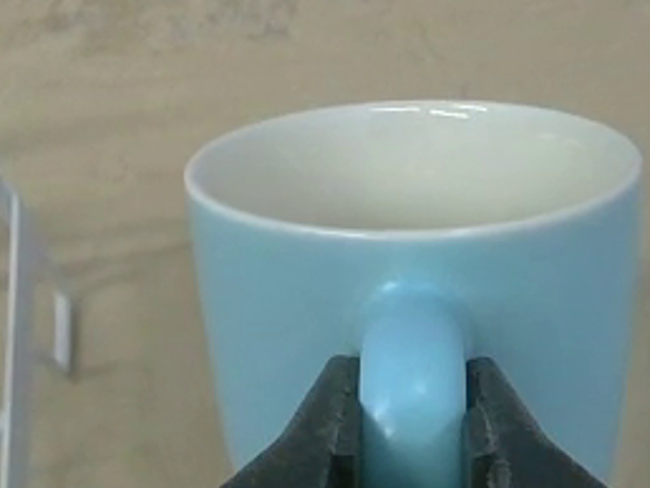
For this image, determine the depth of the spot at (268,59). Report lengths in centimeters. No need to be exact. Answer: Roughly 39cm from the viewpoint.
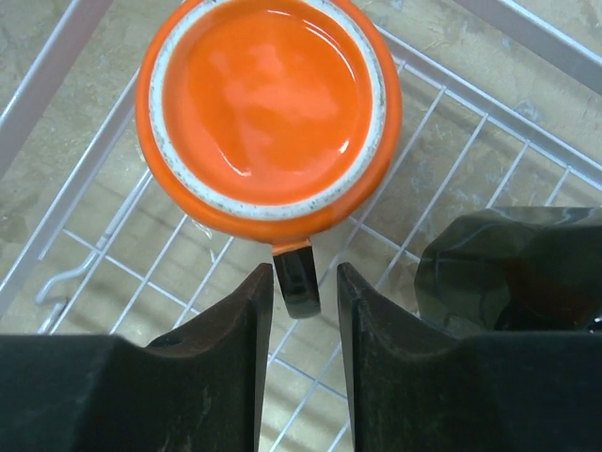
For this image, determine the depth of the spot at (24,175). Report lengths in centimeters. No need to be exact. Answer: Roughly 24cm from the viewpoint.
